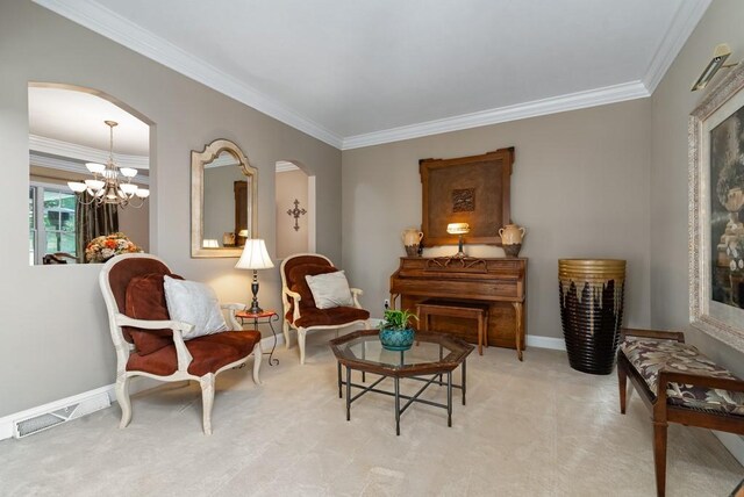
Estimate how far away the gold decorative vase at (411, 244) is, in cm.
426.6
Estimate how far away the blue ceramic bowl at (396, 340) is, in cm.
225.0
